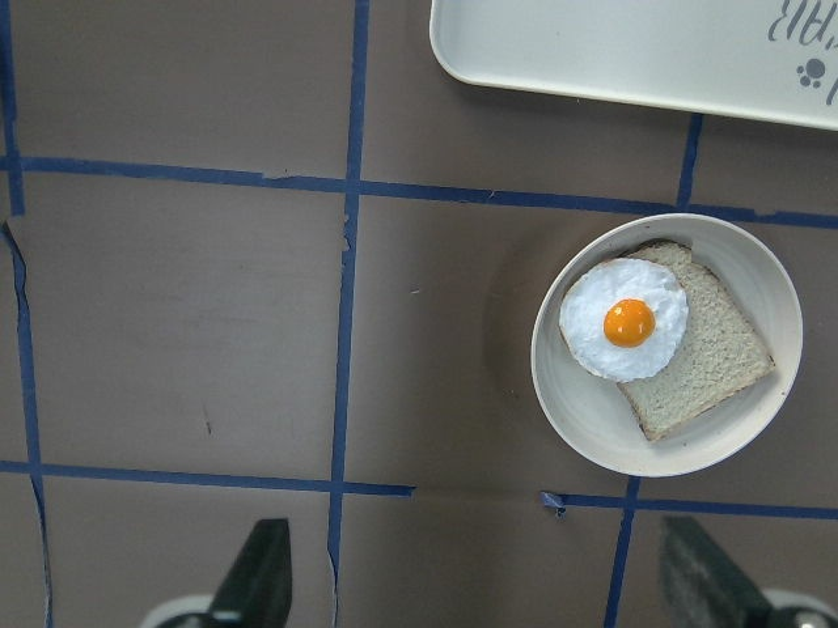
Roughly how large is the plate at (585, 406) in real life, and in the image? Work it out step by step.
Real size ≈ 19.8 cm
Opposite edges: (568, 443), (765, 246)
Size in pixels = sqrt((765 - 568)^2 + (443 - 246)^2) = 279 px
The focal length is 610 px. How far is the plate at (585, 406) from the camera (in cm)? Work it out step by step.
Depth = focal length * real size / size in pixels = 610 * 19.8 / 279 = 43.3 cm
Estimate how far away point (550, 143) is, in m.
0.434
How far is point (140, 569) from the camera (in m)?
0.509
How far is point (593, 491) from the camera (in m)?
0.498
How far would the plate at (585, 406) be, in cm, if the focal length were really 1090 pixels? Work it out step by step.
Depth = focal length * real size / size in pixels = 1090 * 19.8 / 279 = 77.4 cm
